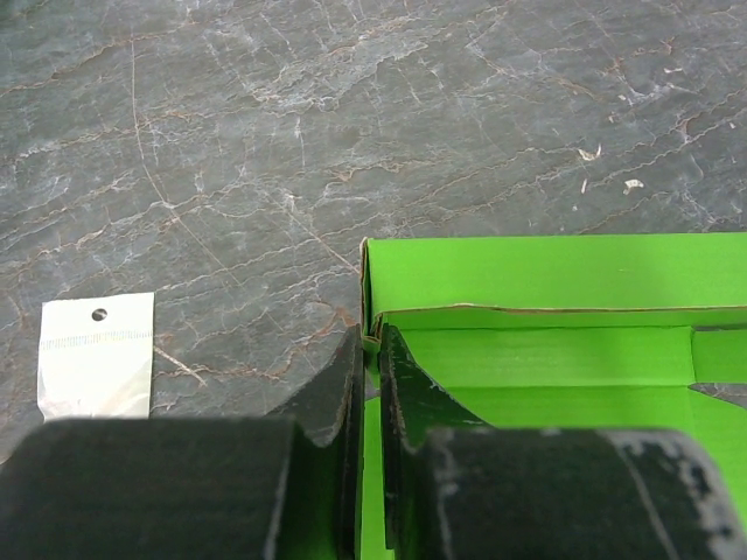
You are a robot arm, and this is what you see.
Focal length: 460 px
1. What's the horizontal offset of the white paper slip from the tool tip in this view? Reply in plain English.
Looks like 5 inches to the left.
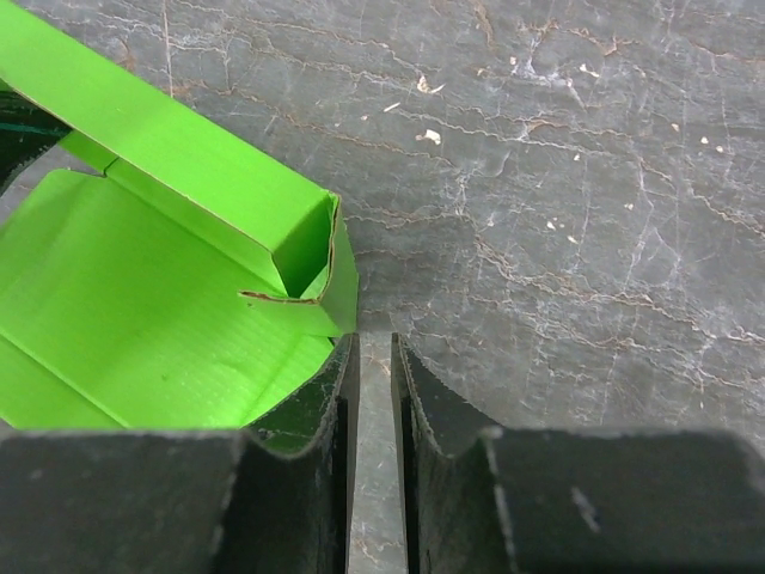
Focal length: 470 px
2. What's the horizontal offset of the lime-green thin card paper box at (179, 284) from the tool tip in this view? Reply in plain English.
Looks like 3 inches to the left.
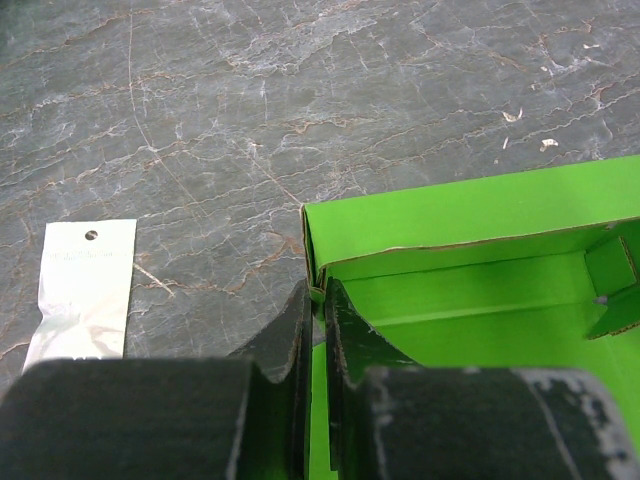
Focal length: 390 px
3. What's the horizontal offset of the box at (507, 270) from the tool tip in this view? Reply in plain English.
Looks like 3 inches to the right.
